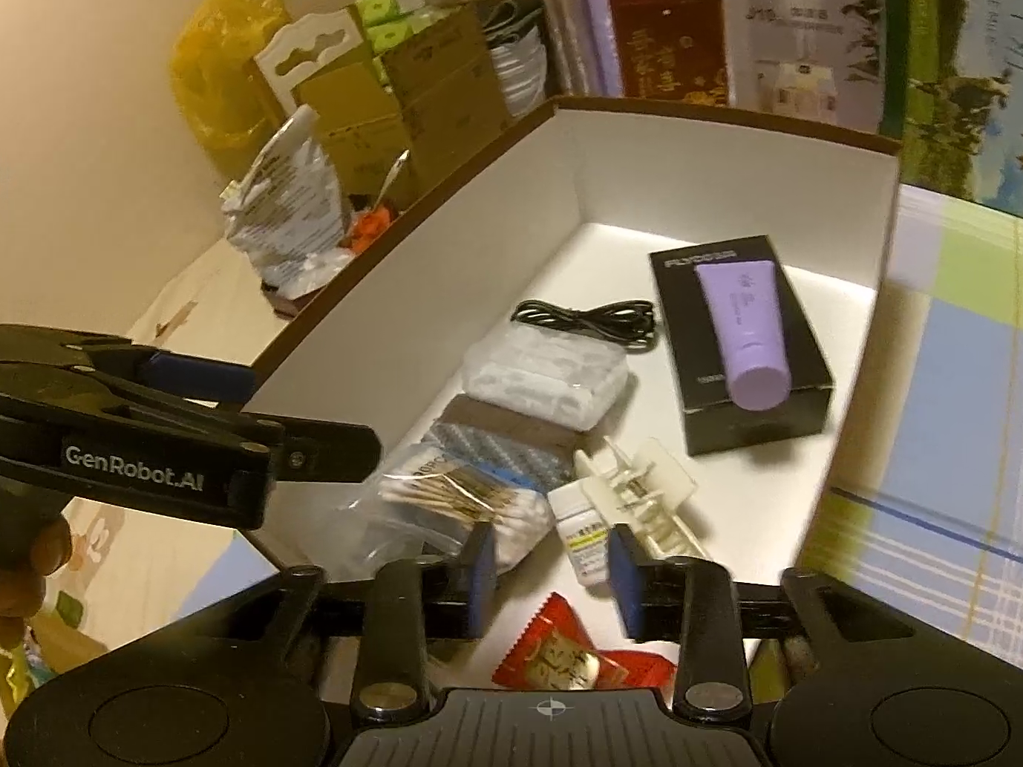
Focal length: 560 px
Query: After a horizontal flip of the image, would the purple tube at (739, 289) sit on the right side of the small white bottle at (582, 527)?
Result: No
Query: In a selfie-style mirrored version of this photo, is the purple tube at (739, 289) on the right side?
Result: No
